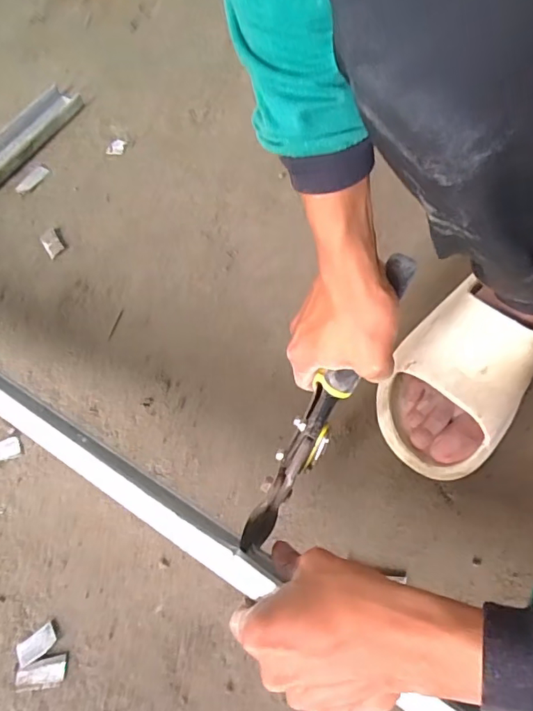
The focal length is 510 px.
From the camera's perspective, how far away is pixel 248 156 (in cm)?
62.2

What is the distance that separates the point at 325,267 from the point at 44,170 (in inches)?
19.29

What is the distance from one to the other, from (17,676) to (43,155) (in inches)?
22.82

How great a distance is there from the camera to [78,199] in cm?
62.7

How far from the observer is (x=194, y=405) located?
50.2 cm

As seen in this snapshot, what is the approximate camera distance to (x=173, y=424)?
0.495 meters

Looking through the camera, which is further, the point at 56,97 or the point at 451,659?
the point at 56,97

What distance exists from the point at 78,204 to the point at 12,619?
0.449 m

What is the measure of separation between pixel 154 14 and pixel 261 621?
2.851 feet

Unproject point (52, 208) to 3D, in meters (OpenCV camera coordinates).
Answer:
(-0.259, -0.178, 0.620)

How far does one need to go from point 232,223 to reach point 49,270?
21.4cm

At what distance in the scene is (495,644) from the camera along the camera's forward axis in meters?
0.242

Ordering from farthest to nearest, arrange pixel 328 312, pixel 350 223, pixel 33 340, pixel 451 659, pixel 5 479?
pixel 33 340 > pixel 5 479 > pixel 328 312 > pixel 350 223 > pixel 451 659

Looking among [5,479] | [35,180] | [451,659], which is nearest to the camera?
[451,659]

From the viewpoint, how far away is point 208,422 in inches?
19.44

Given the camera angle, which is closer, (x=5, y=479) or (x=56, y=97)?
(x=5, y=479)

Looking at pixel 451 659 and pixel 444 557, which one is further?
pixel 444 557

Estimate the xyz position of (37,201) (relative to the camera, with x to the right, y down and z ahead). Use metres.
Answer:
(-0.280, -0.189, 0.627)

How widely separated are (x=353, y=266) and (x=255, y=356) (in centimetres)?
23.0

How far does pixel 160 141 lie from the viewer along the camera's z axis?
2.156 ft

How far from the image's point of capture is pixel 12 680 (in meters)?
0.404

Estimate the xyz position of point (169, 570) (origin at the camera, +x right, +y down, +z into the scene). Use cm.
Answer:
(-8.3, 18.5, 44.0)

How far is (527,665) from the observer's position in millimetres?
237
